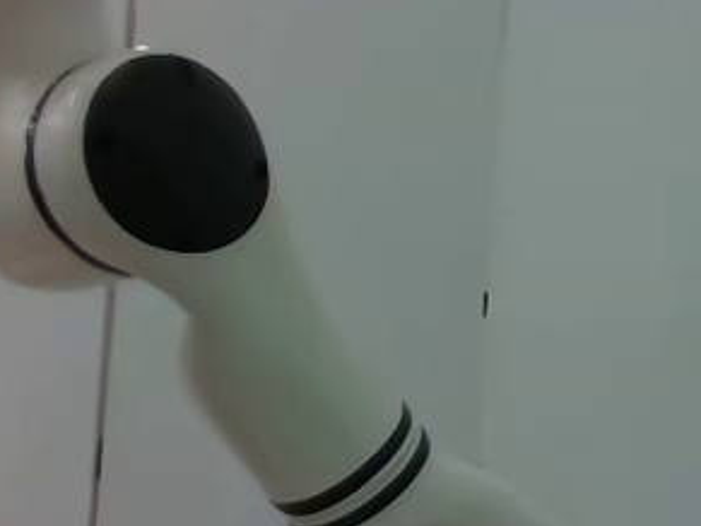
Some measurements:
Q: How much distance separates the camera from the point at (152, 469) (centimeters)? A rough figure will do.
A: Approximately 156 cm.
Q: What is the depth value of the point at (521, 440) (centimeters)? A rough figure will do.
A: Its depth is about 146 cm.
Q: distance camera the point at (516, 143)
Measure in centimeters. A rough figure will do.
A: About 149 cm.
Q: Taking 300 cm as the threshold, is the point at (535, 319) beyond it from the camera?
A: no
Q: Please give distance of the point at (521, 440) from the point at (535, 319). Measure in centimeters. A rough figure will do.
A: 12 cm
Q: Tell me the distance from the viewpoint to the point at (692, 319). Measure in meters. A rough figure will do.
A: About 1.43 m from the camera.
